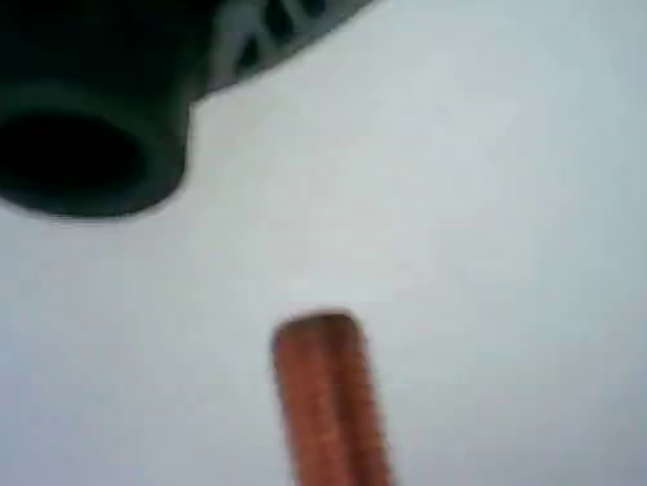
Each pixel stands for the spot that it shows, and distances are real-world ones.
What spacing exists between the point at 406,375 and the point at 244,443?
0.230 ft

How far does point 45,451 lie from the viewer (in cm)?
22.8

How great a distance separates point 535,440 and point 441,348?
5.0 centimetres

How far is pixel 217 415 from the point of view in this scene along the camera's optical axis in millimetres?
233

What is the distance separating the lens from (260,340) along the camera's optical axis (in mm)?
249

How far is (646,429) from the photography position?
224mm

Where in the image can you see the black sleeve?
[65, 144]

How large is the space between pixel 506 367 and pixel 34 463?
0.628ft

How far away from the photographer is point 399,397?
234 millimetres

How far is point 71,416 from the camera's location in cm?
23.4

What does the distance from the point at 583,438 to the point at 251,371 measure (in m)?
0.133

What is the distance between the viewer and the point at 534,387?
0.234 m

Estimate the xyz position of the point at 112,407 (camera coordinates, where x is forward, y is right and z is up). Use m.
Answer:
(0.236, -0.086, -0.067)

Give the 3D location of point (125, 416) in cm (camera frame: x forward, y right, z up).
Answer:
(23.4, -8.0, -7.0)

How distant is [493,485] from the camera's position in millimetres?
216
